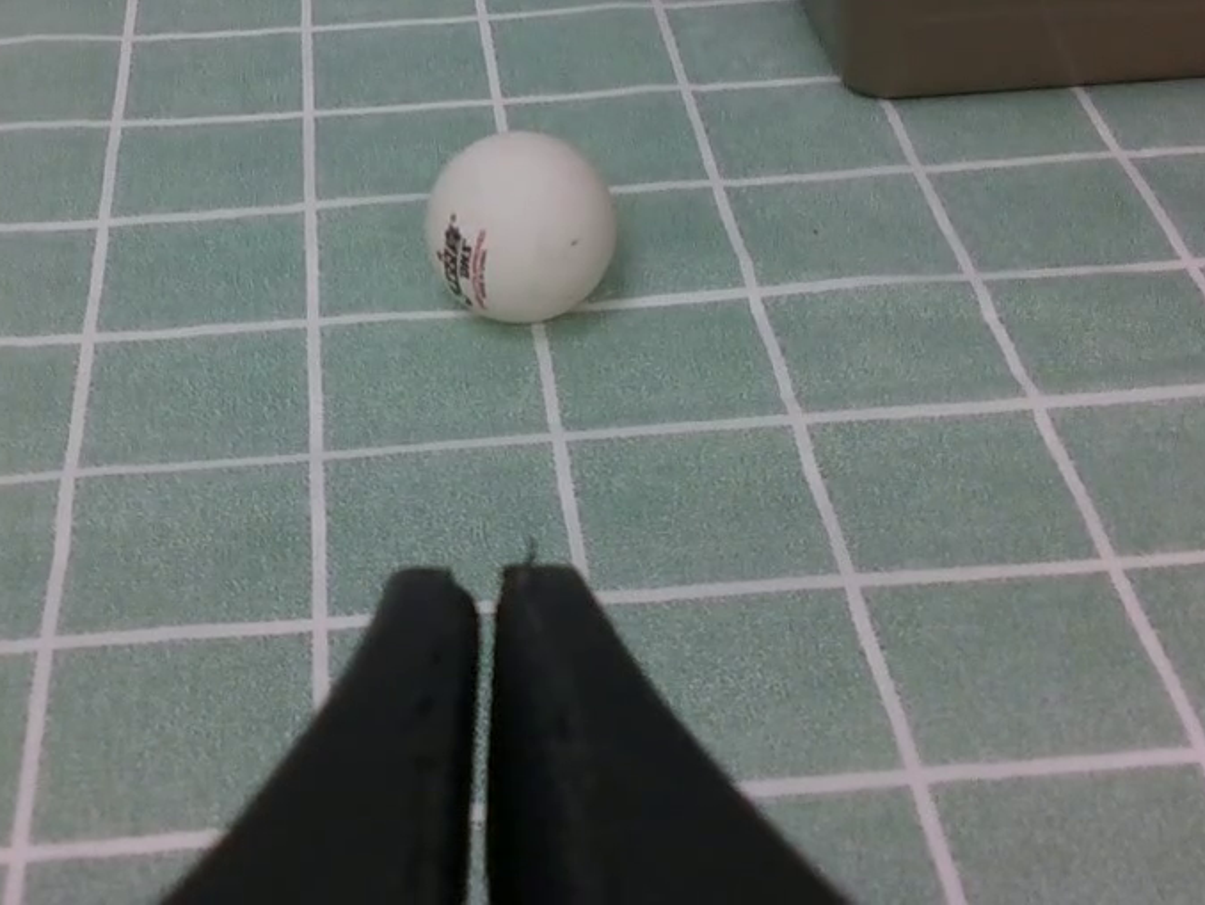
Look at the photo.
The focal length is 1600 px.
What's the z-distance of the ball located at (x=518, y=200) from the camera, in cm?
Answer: ~31.4 cm.
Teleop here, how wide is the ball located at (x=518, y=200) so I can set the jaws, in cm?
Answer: ~3.8 cm.
